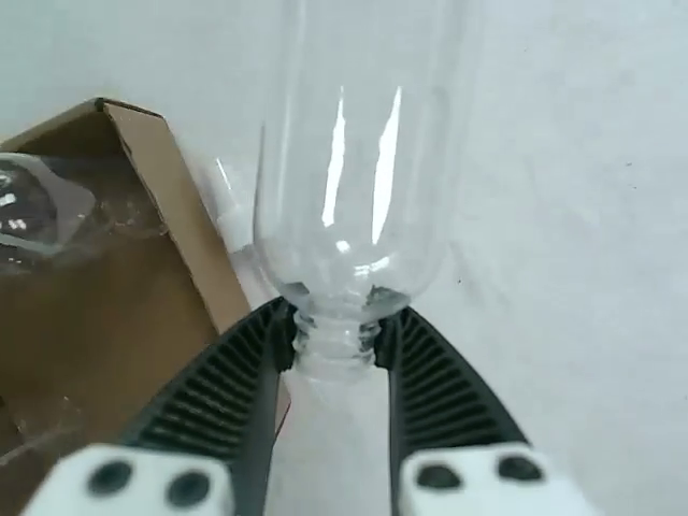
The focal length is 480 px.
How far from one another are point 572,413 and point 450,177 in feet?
0.40

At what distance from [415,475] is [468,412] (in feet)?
0.07

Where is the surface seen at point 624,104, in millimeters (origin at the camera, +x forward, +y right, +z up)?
(202, 112, 64)

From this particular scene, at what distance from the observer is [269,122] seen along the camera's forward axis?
216 millimetres

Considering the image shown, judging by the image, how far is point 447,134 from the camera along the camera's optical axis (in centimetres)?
21.1

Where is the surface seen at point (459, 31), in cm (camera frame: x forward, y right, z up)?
(20.4, 4.5, 9.5)

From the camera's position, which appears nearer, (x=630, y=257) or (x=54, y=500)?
(x=54, y=500)

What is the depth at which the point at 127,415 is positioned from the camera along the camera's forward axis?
24.6 centimetres

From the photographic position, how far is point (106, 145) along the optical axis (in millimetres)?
199

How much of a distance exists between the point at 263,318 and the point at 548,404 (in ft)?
0.53

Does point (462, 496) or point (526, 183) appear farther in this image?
point (526, 183)

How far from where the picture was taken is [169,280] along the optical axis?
0.23 meters

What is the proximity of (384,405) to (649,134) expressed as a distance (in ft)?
0.55

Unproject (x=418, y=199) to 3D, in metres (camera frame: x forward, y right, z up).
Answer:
(0.211, 0.028, 0.026)

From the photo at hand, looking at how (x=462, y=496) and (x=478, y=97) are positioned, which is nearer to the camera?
(x=462, y=496)

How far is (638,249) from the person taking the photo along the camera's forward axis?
0.21 meters

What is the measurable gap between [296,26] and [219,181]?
0.08 meters

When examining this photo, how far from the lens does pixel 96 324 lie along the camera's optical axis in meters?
0.24

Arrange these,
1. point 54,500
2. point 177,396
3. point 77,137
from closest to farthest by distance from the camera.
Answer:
point 54,500 < point 177,396 < point 77,137

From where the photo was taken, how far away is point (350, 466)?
0.24m

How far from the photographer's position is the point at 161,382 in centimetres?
24.1

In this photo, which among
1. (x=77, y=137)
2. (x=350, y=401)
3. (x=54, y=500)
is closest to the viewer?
(x=54, y=500)

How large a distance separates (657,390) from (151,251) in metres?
0.24
